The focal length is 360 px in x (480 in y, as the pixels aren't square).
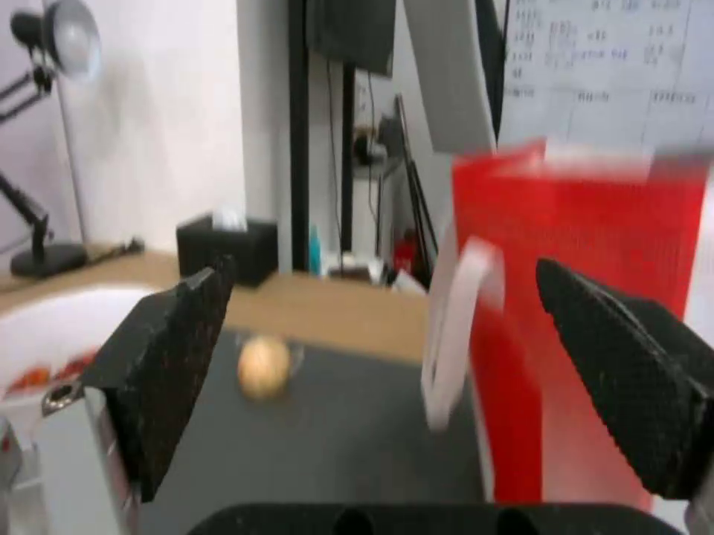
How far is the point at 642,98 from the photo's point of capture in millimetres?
2334

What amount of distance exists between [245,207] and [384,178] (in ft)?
4.081

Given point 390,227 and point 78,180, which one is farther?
point 390,227

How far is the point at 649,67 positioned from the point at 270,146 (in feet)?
8.401

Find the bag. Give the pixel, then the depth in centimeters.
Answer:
[611,230], 16.1 centimeters

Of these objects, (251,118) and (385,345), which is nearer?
(385,345)

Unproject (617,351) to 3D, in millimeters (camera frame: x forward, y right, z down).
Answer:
(86, 62, 15)

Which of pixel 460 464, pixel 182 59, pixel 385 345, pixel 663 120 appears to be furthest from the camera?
pixel 663 120

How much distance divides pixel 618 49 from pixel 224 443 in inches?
113.03

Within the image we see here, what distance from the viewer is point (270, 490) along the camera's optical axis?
1.329ft

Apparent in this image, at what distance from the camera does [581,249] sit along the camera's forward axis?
17.3 cm

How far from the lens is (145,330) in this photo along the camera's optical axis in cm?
8.3

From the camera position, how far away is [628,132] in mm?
2391

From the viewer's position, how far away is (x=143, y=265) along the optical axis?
0.913 meters

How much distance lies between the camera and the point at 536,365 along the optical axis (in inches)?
8.21

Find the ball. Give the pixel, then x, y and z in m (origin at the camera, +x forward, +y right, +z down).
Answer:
(262, 366), at (0.506, -0.133, 0.105)

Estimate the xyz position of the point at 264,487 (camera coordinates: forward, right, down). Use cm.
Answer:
(40.7, -10.6, 18.8)

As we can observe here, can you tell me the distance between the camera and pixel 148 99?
906 mm

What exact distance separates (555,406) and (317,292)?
661 mm
